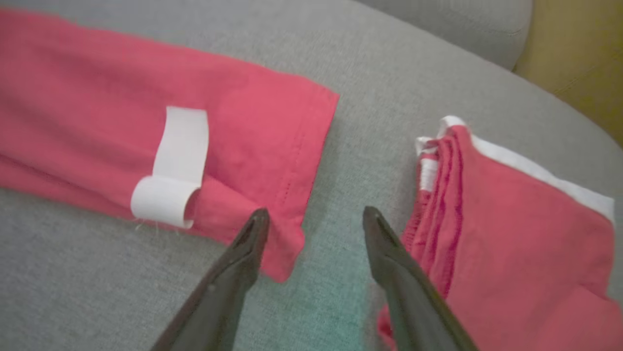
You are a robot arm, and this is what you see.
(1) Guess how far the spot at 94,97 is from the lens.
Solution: roughly 12.9 centimetres
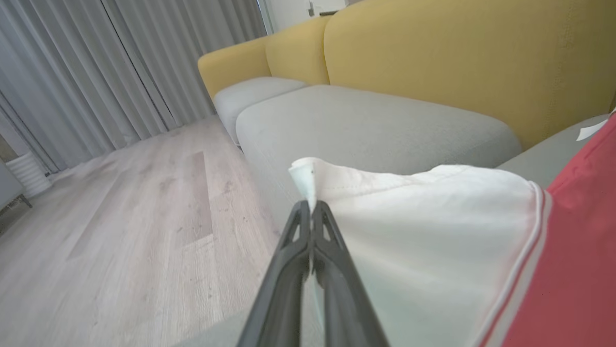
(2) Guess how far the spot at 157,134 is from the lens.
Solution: roughly 312.1 centimetres
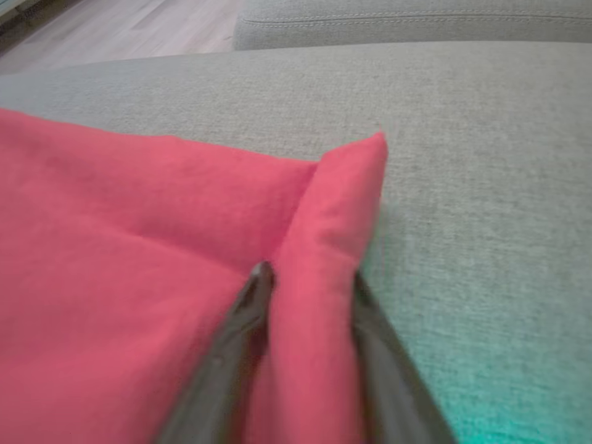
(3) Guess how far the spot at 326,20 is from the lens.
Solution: roughly 36.2 centimetres
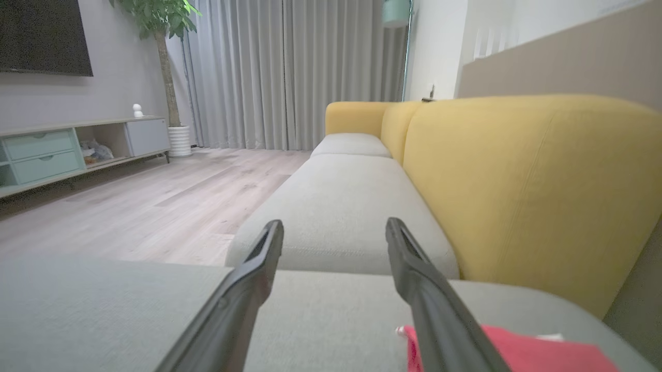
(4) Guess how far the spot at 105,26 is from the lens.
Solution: roughly 226.8 centimetres
